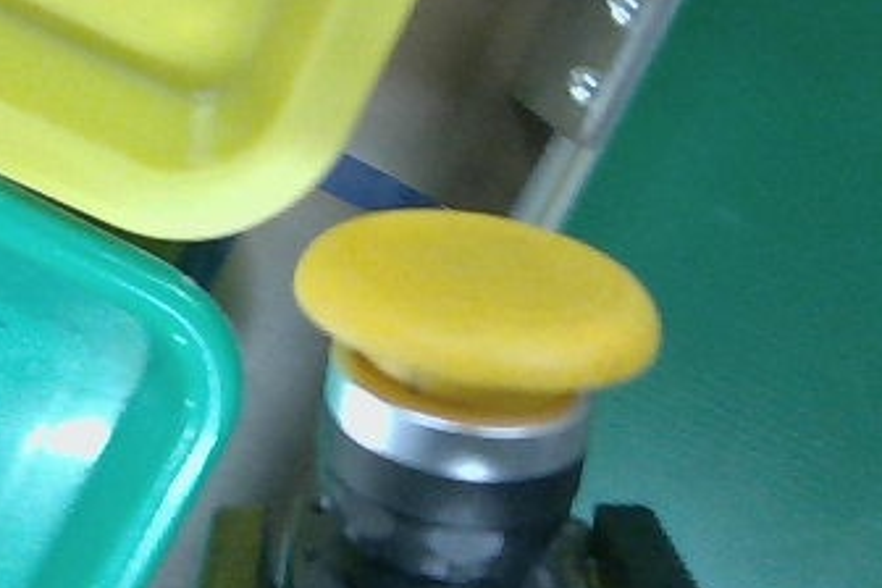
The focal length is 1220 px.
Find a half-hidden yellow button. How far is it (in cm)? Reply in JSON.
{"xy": [473, 308], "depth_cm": 12.8}
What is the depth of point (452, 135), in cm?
27.3
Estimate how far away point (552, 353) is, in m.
0.12
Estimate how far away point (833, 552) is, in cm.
22.1
